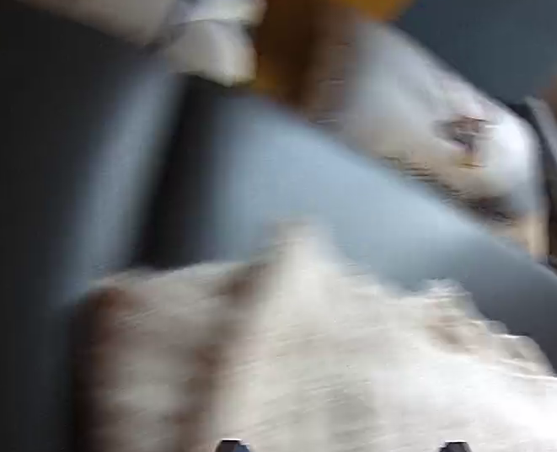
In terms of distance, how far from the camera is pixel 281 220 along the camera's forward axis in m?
0.32

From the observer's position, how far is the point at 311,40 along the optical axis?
85.2cm

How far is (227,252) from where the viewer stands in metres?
0.29

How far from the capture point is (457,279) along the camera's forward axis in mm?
396

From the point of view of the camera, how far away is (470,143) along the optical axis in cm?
80.1

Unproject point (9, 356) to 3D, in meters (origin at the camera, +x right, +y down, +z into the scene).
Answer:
(-0.114, 0.050, 0.193)

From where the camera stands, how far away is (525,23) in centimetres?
88.4

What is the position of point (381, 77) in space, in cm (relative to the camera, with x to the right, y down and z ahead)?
(14.8, -22.6, 75.4)

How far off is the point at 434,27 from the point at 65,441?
912 millimetres

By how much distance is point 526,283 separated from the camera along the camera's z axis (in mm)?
464

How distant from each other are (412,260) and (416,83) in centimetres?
49.0

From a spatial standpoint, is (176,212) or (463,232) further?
(463,232)

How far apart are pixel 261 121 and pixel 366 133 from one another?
1.279 ft

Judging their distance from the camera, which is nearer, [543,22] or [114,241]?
[114,241]

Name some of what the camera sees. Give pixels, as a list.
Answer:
- sweater [387,399]

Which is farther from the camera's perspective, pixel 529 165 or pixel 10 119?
pixel 529 165

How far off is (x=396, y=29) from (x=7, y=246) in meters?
0.83

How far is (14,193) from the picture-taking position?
242 mm
